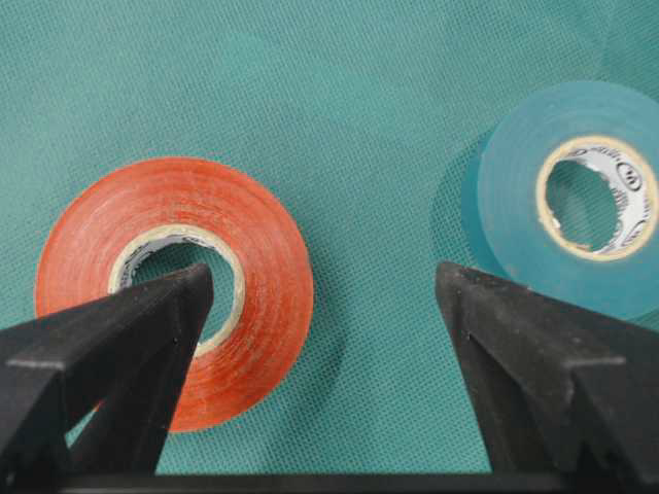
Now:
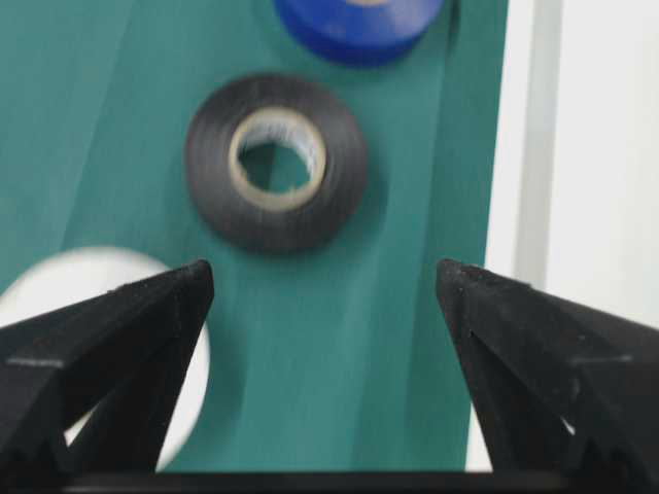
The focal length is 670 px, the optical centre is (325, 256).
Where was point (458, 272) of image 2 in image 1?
on the gripper
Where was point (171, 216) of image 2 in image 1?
out of view
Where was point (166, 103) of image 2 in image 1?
out of view
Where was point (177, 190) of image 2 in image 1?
out of view
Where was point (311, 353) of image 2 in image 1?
out of view
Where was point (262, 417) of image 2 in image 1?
out of view
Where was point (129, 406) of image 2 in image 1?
on the gripper
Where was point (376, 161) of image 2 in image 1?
out of view
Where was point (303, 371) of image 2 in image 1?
out of view
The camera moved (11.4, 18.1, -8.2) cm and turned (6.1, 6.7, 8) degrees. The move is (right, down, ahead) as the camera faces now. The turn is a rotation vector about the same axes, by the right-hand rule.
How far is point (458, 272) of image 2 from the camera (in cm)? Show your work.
Same point in image 1: it moves with the camera, so can't triangulate
Estimated depth ≈ 14.4 cm
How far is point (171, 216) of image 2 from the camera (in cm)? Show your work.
Same point in image 1: out of view, so can't triangulate
Estimated depth ≈ 26.4 cm
